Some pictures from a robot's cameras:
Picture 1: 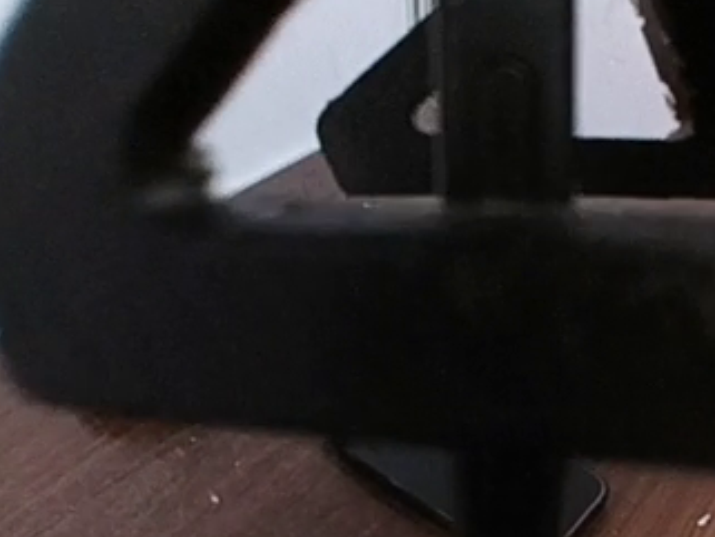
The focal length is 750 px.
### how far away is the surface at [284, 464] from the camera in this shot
~16.9 inches

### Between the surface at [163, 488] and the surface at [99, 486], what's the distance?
~1.8 inches

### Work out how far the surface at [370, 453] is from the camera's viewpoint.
~16.2 inches

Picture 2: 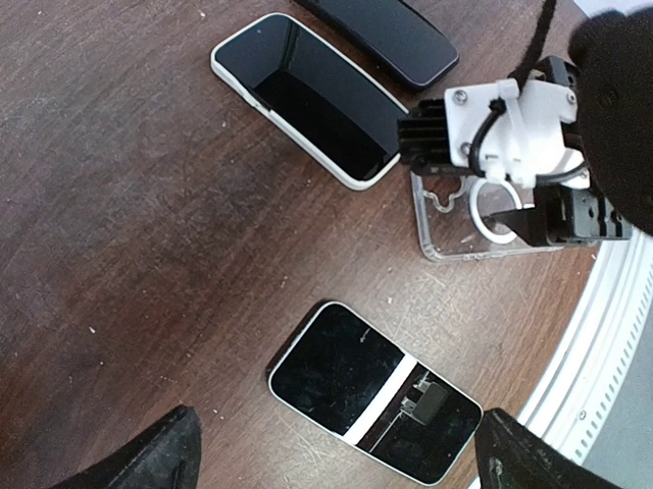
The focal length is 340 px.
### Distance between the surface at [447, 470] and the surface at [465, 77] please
~12.7 inches

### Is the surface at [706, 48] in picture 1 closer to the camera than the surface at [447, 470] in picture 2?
yes

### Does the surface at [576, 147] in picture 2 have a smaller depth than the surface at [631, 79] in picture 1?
yes

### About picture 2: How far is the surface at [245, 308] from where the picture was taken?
~7.9 inches

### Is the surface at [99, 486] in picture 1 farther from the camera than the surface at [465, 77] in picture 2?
yes

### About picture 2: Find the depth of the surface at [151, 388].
~7.1 inches

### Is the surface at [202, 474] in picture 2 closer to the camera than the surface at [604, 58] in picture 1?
yes

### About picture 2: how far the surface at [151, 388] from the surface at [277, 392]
~3.1 inches

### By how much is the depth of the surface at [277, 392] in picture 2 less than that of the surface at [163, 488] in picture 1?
9.2 inches

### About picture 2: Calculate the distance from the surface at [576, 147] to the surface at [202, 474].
~11.1 inches

